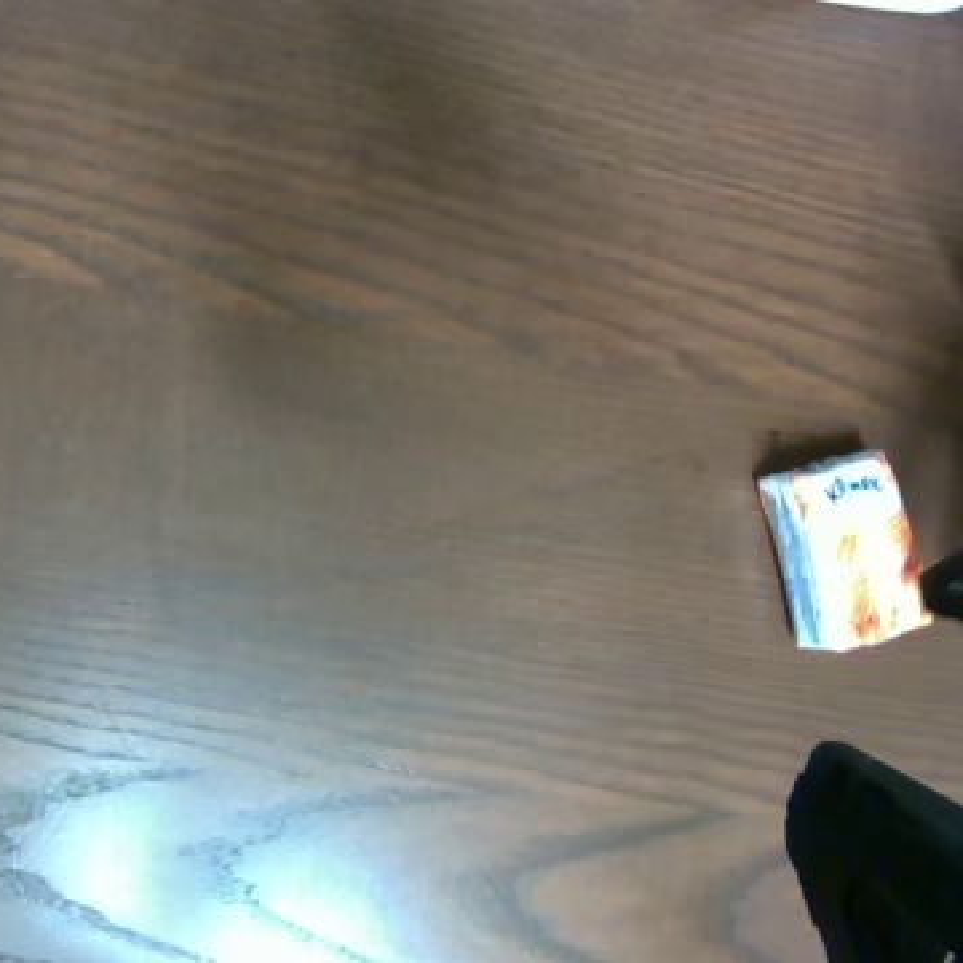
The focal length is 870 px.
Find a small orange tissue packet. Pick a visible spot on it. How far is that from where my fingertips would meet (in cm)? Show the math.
Where the fingertips would meet: at (365, 790), depth: about 9.5 cm
Small orange tissue packet: at (833, 504), depth: about 34.5 cm
Forward = object depth - fingertip depth = 34.5 - 9.5 = 25.0 cm
Right of the fingertips: about 18.4 cm
Down from the fingertips: about -2.5 cm
Total distance = sqrt(forward^2 + right^2 + down^2) = sqrt(25.0^2 + 18.4^2 + (-2.5)^2) = 31.1 cm
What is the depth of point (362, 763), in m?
0.345
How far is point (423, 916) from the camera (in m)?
0.345
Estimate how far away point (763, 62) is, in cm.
38.8
